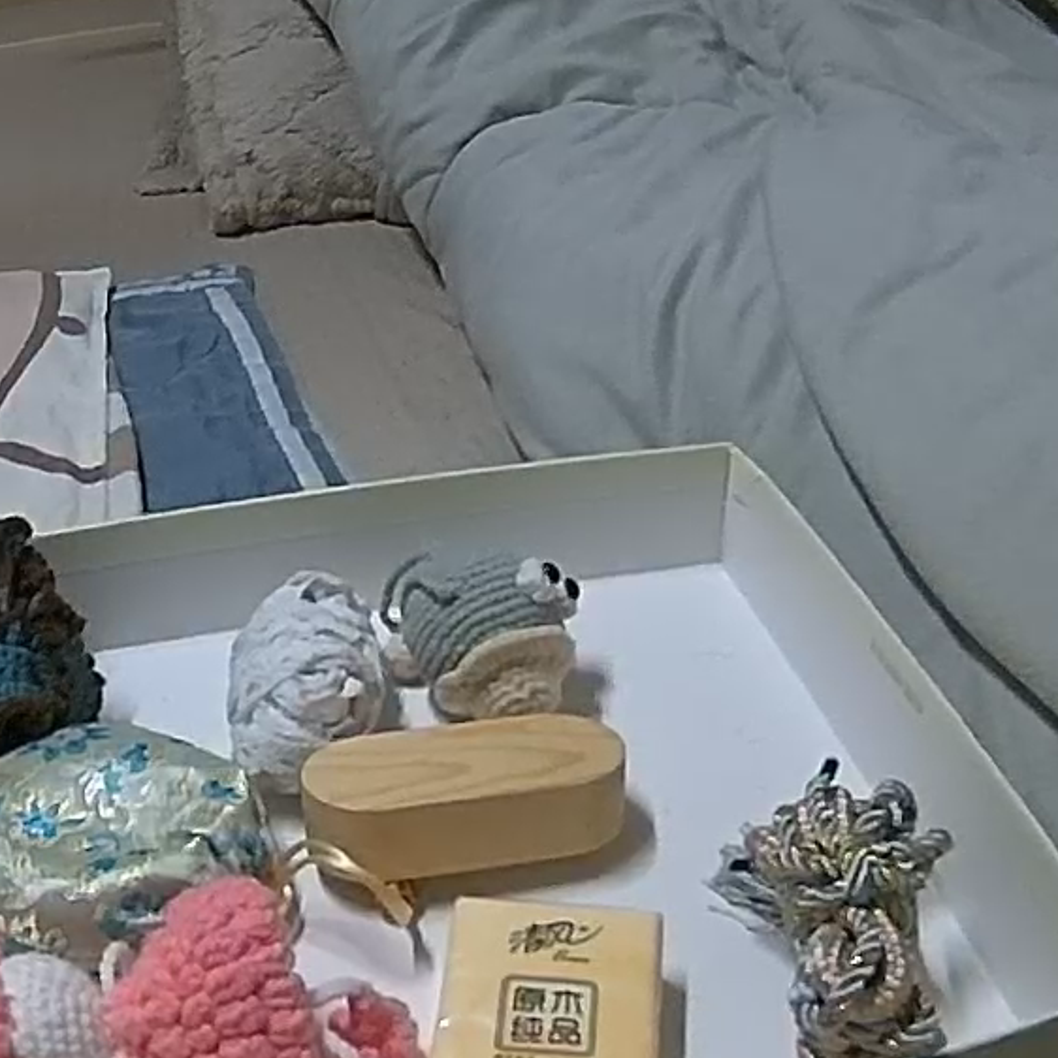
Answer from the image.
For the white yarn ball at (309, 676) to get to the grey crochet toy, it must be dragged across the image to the right.
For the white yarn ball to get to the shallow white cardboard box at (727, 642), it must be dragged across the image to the right.
